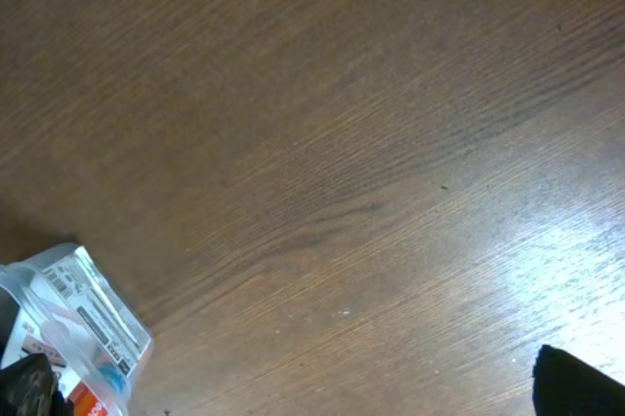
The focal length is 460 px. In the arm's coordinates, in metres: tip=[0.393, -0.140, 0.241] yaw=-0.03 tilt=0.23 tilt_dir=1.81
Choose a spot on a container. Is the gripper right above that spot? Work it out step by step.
Container: pixel (54, 288)
Where the gripper would land: (300, 188)
Gap right in the image ~ -0.155 m
Gap up in the image ~ -0.058 m
Image right, in the arm's axes = (cos(yaw), sin(yaw)) = (cos(-0.03), sin(-0.03)) = (1.000, -0.030)
Image up, in the arm's axes = (-sin(yaw), cos(yaw)) = (0.030, 1.000)
Move = gap right * image right + gap up * image up = -0.155 * (1.000, -0.030) + (-0.058) * (0.030, 1.000) = (-0.157, -0.053) m
Target = tip + move = (0.393, -0.140) + (-0.157, -0.053) = (0.236, -0.193) m
Distance to move = sqrt((-0.157)**2 + (-0.053)**2) = 0.166 m
Lined up (within 0.02 m)? 0.166 >= 0.02, so no
